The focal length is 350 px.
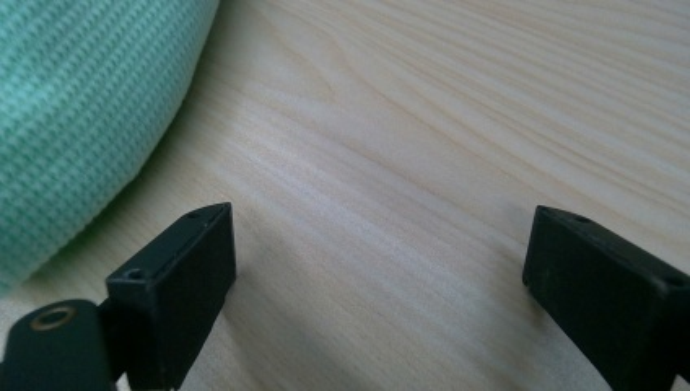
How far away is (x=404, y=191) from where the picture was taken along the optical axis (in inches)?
4.50

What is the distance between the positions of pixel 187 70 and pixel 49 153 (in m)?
0.044

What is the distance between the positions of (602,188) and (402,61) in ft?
0.277

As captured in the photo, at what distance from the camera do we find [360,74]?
0.139 metres

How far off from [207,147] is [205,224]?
0.186ft

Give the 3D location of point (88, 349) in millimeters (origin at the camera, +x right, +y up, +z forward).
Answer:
(-34, -20, 46)

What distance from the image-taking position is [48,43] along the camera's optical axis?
0.092 metres

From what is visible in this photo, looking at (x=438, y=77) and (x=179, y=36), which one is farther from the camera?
(x=438, y=77)

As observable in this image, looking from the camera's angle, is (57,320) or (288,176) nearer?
(57,320)

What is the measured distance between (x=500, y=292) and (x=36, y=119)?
133mm

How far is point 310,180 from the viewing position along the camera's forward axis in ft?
0.383

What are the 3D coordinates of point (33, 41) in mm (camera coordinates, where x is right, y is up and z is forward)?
(-81, 41, 92)

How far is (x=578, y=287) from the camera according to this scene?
0.235 feet

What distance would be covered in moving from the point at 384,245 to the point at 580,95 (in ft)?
0.319

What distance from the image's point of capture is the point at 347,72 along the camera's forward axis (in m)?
0.139

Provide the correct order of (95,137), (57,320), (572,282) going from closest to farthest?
1. (57,320)
2. (572,282)
3. (95,137)

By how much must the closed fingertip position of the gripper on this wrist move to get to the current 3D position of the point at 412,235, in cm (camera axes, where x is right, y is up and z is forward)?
(1.2, -0.4, -0.5)

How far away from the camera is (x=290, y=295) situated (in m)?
0.099

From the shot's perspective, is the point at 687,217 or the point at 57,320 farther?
the point at 687,217

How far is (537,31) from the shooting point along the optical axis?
0.149 m

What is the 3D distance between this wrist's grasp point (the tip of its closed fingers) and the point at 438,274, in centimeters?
2.6

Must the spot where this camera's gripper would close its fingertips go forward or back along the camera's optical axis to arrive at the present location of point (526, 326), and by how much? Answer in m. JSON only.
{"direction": "back", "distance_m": 0.018}

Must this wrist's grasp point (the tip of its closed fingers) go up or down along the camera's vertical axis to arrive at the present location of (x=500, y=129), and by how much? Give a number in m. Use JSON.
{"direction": "up", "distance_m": 0.032}

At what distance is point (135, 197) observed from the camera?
0.375 feet

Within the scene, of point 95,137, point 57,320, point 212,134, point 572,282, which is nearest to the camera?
point 57,320

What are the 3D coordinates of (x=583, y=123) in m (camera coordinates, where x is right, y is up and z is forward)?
(0.086, 0.026, 0.126)

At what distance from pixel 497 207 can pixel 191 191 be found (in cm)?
9.8
